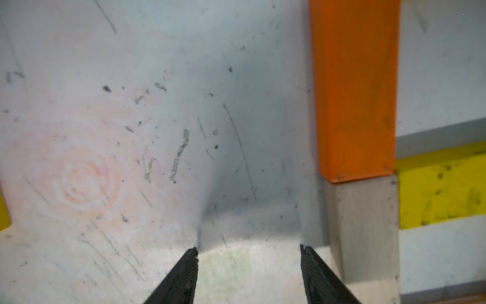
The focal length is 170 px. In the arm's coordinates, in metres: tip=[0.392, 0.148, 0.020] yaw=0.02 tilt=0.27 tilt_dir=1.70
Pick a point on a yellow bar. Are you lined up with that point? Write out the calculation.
Yellow bar: at (442, 189)
Spot straight below the gripper: (246, 247)
Gap right in the image ≈ 0.089 m
Gap up in the image ≈ 0.040 m
Image right, in the arm's axes = (cos(yaw), sin(yaw)) = (cos(0.02), sin(0.02)) = (1.000, 0.020)
Image up, in the arm's axes = (-sin(yaw), cos(yaw)) = (-0.020, 1.000)
Move = gap right × image right + gap up × image up = 0.089 × (1.000, 0.020) + 0.040 × (-0.020, 1.000) = (0.088, 0.042) m
Target = tip + move = (0.392, 0.148) + (0.088, 0.042) = (0.480, 0.190) m
Length of the move = √(0.088² + 0.042²) = 0.098 m
Lined up (within 0.02 m)? 0.098 ≥ 0.02, so no
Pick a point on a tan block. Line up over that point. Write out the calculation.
Tan block: at (365, 229)
Spot straight below the gripper: (246, 247)
Gap right in the image ≈ 0.057 m
Gap up in the image ≈ 0.021 m
Image right, in the arm's axes = (cos(yaw), sin(yaw)) = (cos(0.02), sin(0.02)) = (1.000, 0.020)
Image up, in the arm's axes = (-sin(yaw), cos(yaw)) = (-0.020, 1.000)
Move = gap right × image right + gap up × image up = 0.057 × (1.000, 0.020) + 0.021 × (-0.020, 1.000) = (0.057, 0.022) m
Target = tip + move = (0.392, 0.148) + (0.057, 0.022) = (0.449, 0.170) m
Length of the move = √(0.057² + 0.022²) = 0.061 m
Lined up already (within 0.02 m)? 0.061 ≥ 0.02, so no
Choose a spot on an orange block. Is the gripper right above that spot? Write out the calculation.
Orange block: at (355, 92)
Spot straight below the gripper: (246, 247)
Gap right in the image ≈ 0.045 m
Gap up in the image ≈ 0.079 m
Image right, in the arm's axes = (cos(yaw), sin(yaw)) = (cos(0.02), sin(0.02)) = (1.000, 0.020)
Image up, in the arm's axes = (-sin(yaw), cos(yaw)) = (-0.020, 1.000)
Move = gap right × image right + gap up × image up = 0.045 × (1.000, 0.020) + 0.079 × (-0.020, 1.000) = (0.043, 0.080) m
Target = tip + move = (0.392, 0.148) + (0.043, 0.080) = (0.435, 0.228) m
Length of the move = √(0.043² + 0.080²) = 0.091 m
Lined up (within 0.02 m)? 0.091 ≥ 0.02, so no
